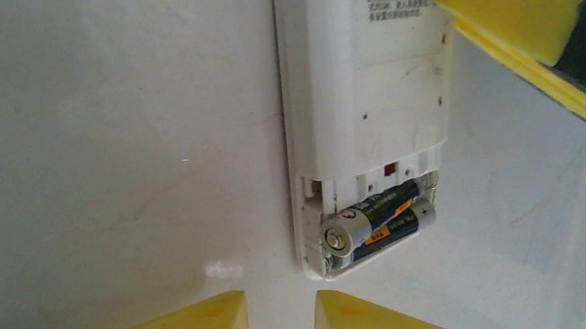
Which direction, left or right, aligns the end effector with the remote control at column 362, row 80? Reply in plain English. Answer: For alignment with the remote control at column 362, row 80, the direction of travel is right.
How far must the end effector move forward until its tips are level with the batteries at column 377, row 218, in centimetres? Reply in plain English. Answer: The fingertips would come level with the batteries at column 377, row 218 after a forward move of 1.8 cm.
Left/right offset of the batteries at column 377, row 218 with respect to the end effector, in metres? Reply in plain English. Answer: For the fingers to line up with the batteries at column 377, row 218, the hand should shift 0.026 m to the right.
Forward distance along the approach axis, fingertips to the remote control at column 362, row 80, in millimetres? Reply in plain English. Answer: To be level with the remote control at column 362, row 80, the gripper must still advance 20 mm.
